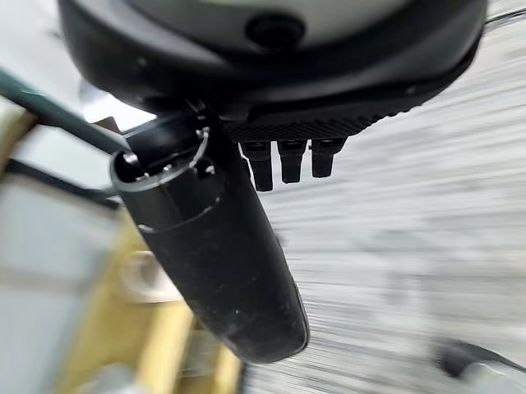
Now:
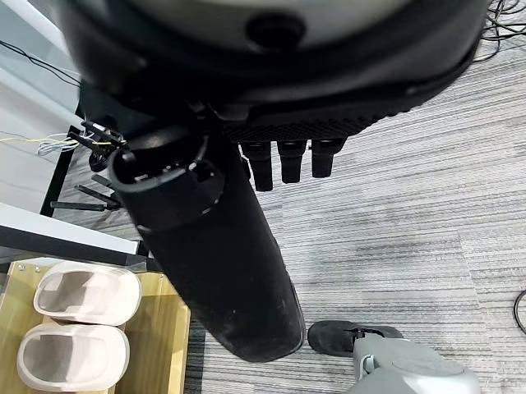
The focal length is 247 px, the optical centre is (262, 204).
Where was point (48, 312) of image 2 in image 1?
hidden
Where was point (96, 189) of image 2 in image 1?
hidden
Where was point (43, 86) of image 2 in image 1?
hidden
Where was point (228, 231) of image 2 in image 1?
on the gripper
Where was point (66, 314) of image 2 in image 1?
hidden
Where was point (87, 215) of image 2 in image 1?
hidden
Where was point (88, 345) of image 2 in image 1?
hidden
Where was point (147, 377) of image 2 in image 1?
hidden
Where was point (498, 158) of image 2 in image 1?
out of view
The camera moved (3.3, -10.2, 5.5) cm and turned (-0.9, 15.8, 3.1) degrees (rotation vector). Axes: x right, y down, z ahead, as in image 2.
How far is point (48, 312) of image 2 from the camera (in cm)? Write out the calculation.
In image 1: hidden, so can't triangulate
Depth by eye ≈ 42.0 cm
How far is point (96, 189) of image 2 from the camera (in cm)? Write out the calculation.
In image 1: hidden, so can't triangulate
Depth by eye ≈ 111.1 cm
